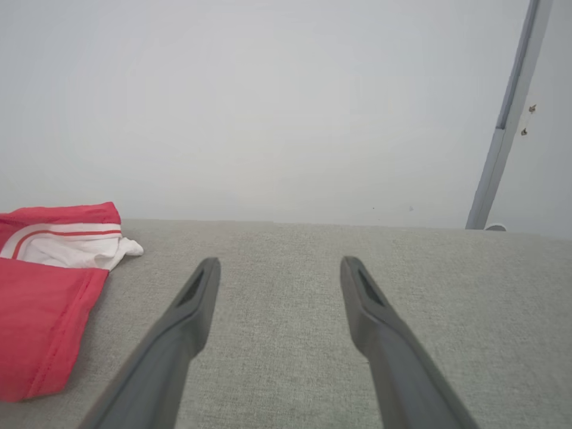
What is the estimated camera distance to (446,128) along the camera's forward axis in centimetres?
47.8

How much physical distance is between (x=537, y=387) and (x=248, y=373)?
0.618 feet

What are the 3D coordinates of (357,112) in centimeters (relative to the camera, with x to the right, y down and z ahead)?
(11.4, -16.3, 47.6)

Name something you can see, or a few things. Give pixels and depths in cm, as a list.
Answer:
- pale wall (248, 108): 48.3 cm

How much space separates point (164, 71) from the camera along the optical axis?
0.465 m

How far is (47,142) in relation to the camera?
1.742 ft

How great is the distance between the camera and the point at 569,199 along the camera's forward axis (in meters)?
0.566

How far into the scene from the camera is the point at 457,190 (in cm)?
52.0

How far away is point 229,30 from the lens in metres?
0.434

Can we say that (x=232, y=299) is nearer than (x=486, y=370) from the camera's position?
No

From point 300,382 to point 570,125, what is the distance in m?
0.632

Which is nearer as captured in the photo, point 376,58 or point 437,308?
point 437,308

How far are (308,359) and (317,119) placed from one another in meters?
0.381

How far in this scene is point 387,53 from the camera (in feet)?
1.433

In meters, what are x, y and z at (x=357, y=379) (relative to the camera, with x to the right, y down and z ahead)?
(0.046, 0.107, 0.192)

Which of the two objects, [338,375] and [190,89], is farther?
[190,89]

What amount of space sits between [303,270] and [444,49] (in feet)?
1.275

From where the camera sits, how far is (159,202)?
57.4 centimetres
